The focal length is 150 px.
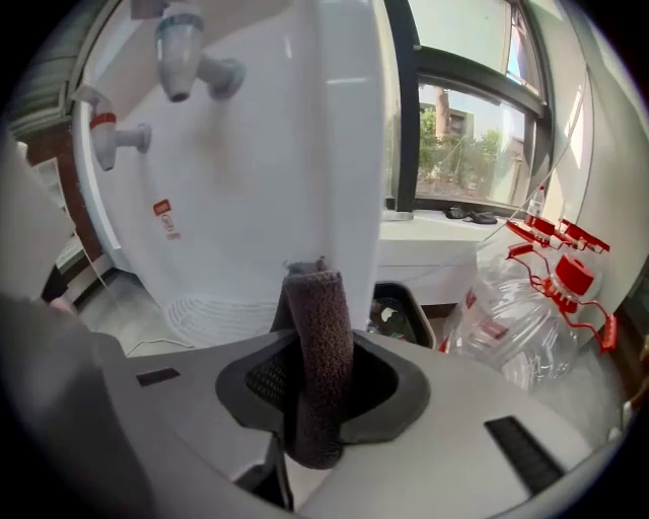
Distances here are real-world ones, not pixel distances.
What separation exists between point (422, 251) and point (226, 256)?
481 mm

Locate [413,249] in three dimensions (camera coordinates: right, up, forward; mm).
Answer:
(260, 18, 422)

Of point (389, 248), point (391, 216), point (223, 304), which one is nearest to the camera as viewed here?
point (223, 304)

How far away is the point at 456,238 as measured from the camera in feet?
1.29

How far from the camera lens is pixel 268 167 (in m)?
0.09

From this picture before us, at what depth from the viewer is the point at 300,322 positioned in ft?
0.23

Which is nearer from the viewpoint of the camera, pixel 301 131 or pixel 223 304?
pixel 301 131

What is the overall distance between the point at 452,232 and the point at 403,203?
229 mm

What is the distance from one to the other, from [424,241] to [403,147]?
14.47 inches

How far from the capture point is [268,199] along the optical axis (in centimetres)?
10.3

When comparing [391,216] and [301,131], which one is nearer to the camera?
[301,131]

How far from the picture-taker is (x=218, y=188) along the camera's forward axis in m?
0.10

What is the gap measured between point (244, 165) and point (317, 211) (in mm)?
62

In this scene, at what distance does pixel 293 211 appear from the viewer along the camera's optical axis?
10.7 centimetres

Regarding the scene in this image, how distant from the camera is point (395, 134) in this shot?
0.47 meters

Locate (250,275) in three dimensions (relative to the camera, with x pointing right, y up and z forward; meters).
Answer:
(-0.073, -0.019, 0.140)

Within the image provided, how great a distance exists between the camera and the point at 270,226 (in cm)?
11.4

